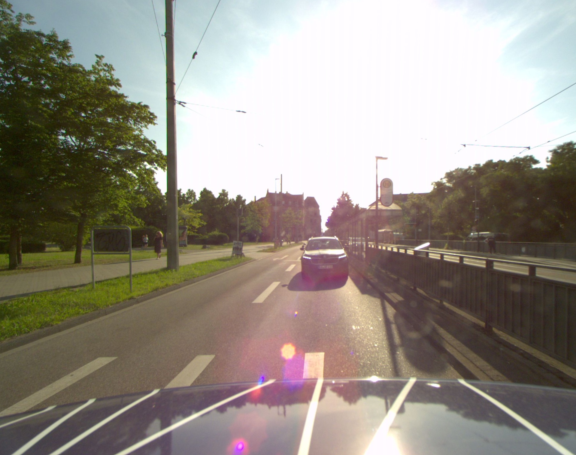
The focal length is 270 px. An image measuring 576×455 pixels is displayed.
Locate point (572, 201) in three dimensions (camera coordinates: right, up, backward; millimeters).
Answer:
(30790, 2850, -25967)

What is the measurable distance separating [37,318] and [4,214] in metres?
8.49

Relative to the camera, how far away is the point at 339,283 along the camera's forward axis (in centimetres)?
938

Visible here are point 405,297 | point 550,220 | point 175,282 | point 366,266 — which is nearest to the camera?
point 405,297

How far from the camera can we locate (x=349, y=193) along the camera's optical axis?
1145 inches

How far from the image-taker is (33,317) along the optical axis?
5850 mm

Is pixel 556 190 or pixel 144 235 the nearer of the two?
pixel 556 190

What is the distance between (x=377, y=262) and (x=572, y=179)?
95.0 ft

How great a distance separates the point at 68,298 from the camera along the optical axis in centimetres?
747

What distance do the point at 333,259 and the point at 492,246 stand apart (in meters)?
17.2

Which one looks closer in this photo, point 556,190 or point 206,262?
point 206,262

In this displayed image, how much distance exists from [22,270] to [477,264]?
23.0 m

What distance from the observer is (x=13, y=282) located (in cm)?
995

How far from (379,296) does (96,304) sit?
6.70 meters

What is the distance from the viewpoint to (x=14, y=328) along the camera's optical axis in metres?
5.36

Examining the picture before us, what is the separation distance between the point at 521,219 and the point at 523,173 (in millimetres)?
6568

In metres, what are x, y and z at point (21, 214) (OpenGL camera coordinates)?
(-10.47, 0.45, -12.45)

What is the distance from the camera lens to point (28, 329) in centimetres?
529

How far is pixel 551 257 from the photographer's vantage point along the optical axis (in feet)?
47.8

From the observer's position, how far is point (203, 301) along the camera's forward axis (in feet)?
25.3

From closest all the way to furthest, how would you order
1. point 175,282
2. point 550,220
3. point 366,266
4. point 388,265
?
point 388,265
point 175,282
point 366,266
point 550,220

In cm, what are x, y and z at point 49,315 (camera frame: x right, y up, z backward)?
(-474, -180, -611)

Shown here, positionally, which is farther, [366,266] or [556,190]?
[556,190]
